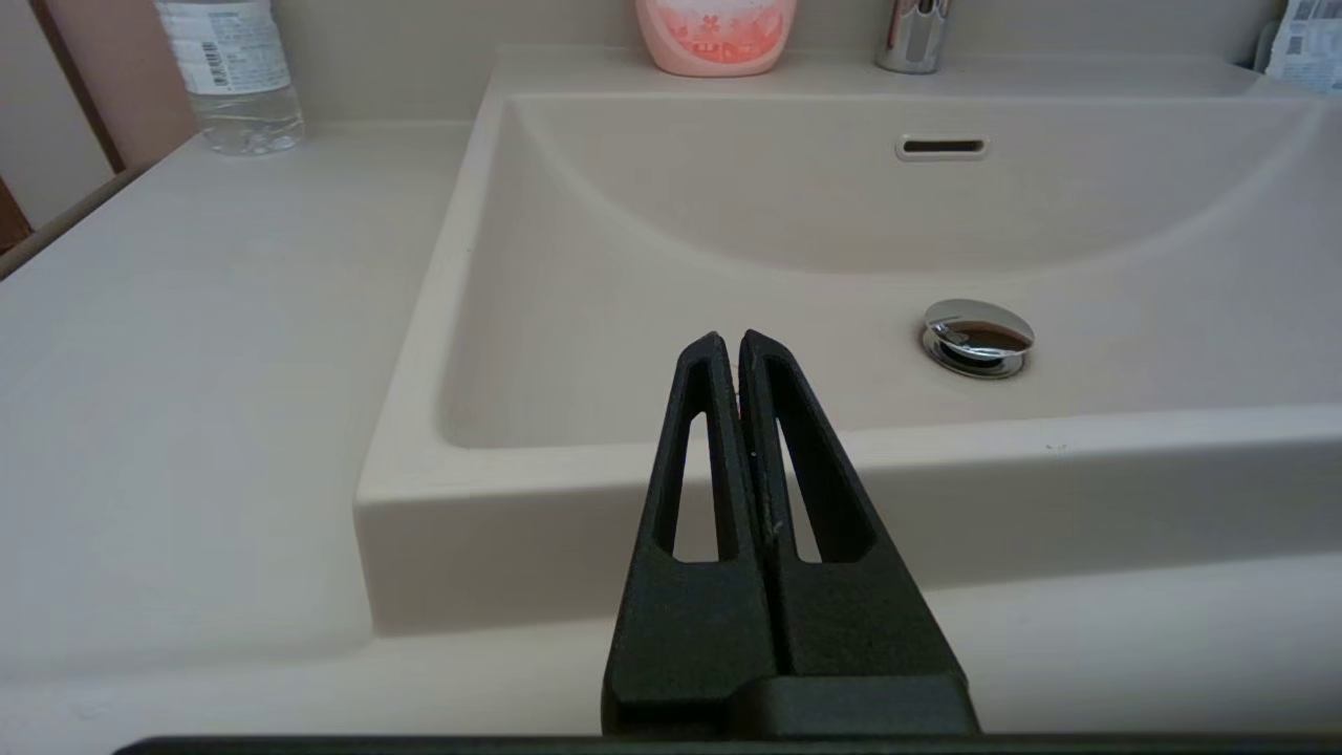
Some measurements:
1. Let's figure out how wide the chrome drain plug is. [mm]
around 62 millimeters
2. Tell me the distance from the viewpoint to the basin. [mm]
around 469 millimeters
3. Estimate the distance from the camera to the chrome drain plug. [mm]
around 416 millimeters
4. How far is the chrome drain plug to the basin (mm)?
around 163 millimeters
